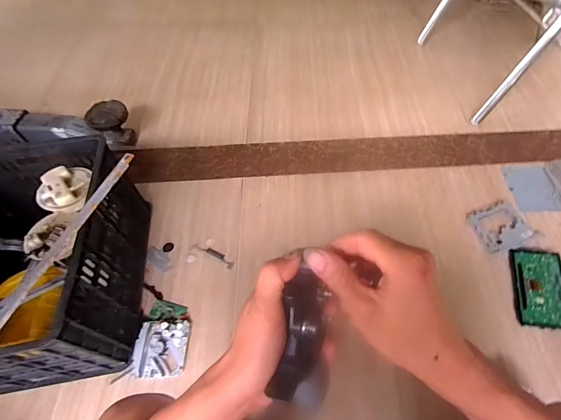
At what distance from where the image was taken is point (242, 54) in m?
1.485

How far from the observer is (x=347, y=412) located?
2.336 ft

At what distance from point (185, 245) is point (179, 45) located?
101.8 centimetres

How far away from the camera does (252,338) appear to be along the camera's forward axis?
0.853 ft

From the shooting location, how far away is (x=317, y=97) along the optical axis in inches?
49.95

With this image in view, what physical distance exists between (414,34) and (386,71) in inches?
10.89

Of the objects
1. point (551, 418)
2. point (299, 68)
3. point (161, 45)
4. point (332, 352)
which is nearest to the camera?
point (551, 418)

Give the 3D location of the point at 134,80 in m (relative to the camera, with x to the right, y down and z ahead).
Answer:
(-0.554, -0.506, 1.422)

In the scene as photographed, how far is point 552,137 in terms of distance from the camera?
1.039 meters

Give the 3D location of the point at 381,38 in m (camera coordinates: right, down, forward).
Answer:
(0.451, -0.760, 1.461)

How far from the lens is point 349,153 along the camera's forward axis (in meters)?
1.114

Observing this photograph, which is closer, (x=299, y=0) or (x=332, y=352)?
(x=332, y=352)

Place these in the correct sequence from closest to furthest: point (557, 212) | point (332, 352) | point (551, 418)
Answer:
point (551, 418) → point (332, 352) → point (557, 212)

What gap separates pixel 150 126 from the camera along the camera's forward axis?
4.146ft

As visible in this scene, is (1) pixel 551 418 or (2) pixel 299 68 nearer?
(1) pixel 551 418

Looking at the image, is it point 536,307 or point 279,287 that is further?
point 536,307

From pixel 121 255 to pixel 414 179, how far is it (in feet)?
2.765

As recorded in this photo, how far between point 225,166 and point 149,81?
1.871ft

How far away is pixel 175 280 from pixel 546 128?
1.264 m

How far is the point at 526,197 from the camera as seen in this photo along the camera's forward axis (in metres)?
0.944

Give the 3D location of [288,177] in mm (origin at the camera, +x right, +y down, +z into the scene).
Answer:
(34, -106, 1094)

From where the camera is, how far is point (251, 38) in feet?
5.135

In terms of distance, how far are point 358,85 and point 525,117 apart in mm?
607
